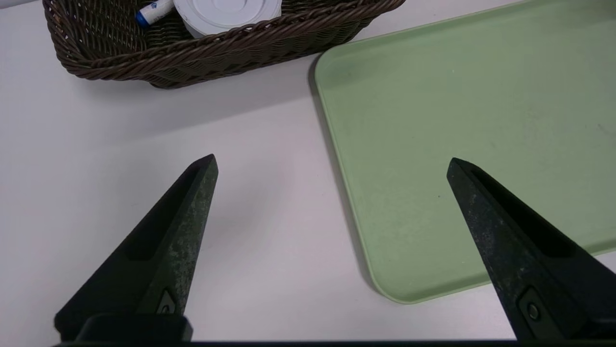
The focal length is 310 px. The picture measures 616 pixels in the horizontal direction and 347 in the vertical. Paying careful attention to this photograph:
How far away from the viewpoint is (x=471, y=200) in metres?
0.10

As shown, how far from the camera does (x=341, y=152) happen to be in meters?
0.32

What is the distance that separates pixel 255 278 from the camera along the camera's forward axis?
298 millimetres

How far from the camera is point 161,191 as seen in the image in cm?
32.0

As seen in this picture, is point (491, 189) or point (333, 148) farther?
point (333, 148)

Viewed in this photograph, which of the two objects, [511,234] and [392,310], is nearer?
[511,234]

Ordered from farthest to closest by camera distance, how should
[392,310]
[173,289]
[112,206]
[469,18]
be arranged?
1. [469,18]
2. [112,206]
3. [392,310]
4. [173,289]

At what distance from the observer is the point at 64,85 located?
35.3 cm

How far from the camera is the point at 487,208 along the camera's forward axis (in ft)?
0.31

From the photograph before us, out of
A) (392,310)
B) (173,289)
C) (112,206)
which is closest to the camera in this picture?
(173,289)

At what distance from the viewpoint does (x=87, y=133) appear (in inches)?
13.32

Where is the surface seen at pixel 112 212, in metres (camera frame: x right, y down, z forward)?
(-0.201, 0.038, 0.318)

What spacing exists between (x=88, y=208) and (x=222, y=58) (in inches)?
8.21

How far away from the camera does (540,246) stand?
7.9cm

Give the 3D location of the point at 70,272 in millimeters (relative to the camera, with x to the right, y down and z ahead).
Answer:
(-236, 96, 306)

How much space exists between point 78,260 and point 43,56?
0.25 m

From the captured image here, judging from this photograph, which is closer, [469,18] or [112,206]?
[112,206]

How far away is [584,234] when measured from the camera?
0.29 m

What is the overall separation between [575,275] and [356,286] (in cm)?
23.9

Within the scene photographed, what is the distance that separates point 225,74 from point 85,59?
5.17 inches

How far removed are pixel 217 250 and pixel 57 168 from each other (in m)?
0.20

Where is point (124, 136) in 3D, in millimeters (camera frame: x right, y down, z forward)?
(-199, -43, 336)

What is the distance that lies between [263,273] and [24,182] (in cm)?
27.6
